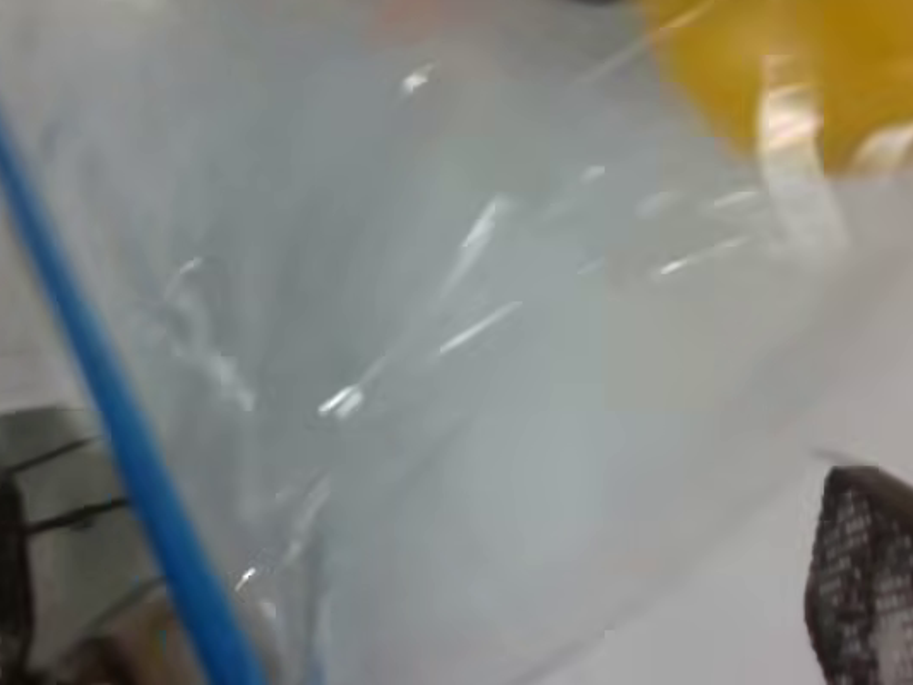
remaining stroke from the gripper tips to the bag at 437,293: 21.3 cm.
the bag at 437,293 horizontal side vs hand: Right.
